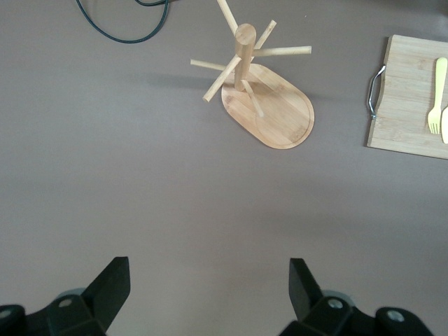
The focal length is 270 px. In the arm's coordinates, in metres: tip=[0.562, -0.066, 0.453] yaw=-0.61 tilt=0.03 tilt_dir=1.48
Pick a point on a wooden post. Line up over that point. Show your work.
Wooden post: at (245, 34)
Spot straight below the gripper: (225, 186)
Gap right in the image: about 0.034 m
Gap up in the image: about 0.209 m
Image right, in the arm's axes = (cos(yaw), sin(yaw)) = (cos(-0.61), sin(-0.61)) = (0.820, -0.573)
Image up, in the arm's axes = (-sin(yaw), cos(yaw)) = (0.573, 0.820)
Move = gap right * image right + gap up * image up = 0.034 * (0.820, -0.573) + 0.209 * (0.573, 0.820) = (0.148, 0.152) m
Goal = tip + move = (0.562, -0.066) + (0.148, 0.152) = (0.710, 0.086) m
Distance to move = sqrt(0.148^2 + 0.152^2) = 0.212 m
Lined up already (within 0.02 m)? 0.212 >= 0.02, so no
